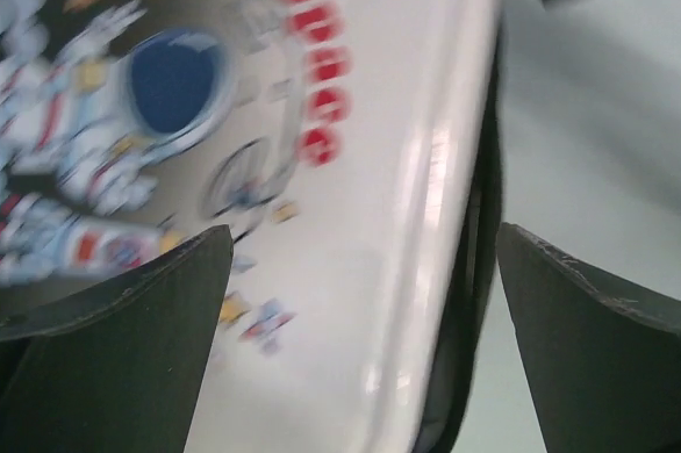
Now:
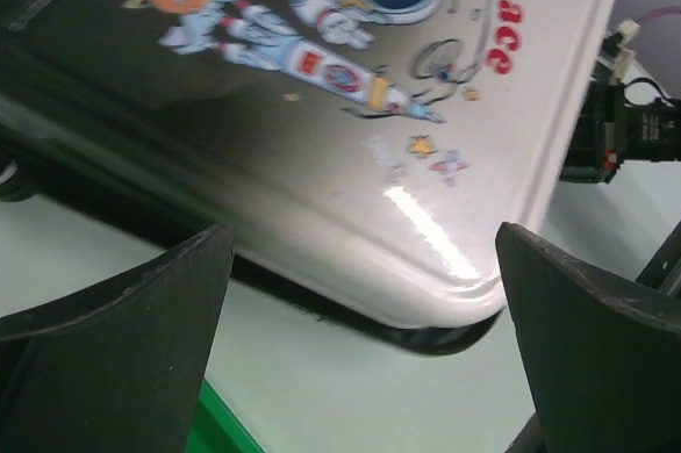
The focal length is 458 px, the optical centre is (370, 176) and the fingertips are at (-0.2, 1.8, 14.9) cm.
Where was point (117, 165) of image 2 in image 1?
out of view
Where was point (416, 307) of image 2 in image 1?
out of view
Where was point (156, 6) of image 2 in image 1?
out of view
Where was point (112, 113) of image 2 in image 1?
out of view
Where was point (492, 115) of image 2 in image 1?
[316, 231]
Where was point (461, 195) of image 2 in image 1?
[289, 361]
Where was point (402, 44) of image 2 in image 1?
[190, 177]
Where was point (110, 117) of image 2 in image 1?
out of view
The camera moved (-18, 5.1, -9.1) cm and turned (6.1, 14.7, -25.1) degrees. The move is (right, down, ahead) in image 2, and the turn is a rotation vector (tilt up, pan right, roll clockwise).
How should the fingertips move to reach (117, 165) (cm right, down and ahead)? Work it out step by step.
Same point in image 1: out of view, so can't triangulate
Depth ≈ 24.5 cm
Right of the camera ≈ -13.7 cm
Down from the camera ≈ -0.6 cm
Offset = (right, down, depth) − fingertips = (-13.7, -0.6, 24.5) − (-0.2, 1.8, 14.9) = (-13.5, -2.4, 9.6) cm
Between the fingers? no
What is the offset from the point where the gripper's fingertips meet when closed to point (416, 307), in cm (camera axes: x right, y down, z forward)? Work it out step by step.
Same point in image 1: out of view, so can't triangulate
Depth ≈ 26.1 cm
Right of the camera = (x − centre x) × depth ÷ focal length = (416 − 370) × 26.1 ÷ 458 = 2.6 cm
Down from the camera = (y − centre y) × depth ÷ focal length = (307 − 176) × 26.1 ÷ 458 = 7.5 cm
Offset = (right, down, depth) − fingertips = (2.6, 7.5, 26.1) − (-0.2, 1.8, 14.9) = (2.8, 5.7, 11.2) cm
Between the fingers? no
